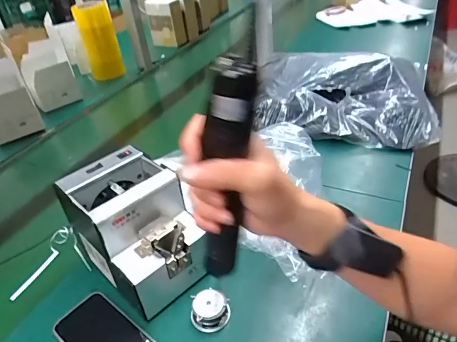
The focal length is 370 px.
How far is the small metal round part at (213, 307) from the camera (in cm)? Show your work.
Opposite edges: (210, 287), (210, 333)
Physical size parallel to the image plane: about 5.9 cm
Size in pixels = 333 - 287 = 46 px
Depth = focal length * physical size / size in pixels = 370 * 5.9 / 46 = 47.5 cm
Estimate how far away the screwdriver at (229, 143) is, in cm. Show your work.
Opposite edges: (236, 56), (211, 275)
Physical size parallel to the image plane: about 18.5 cm
Size in pixels = sqrt((236 - 211)^2 + (275 - 56)^2) = 220 px
Depth = focal length * physical size / size in pixels = 370 * 18.5 / 220 = 31.1 cm
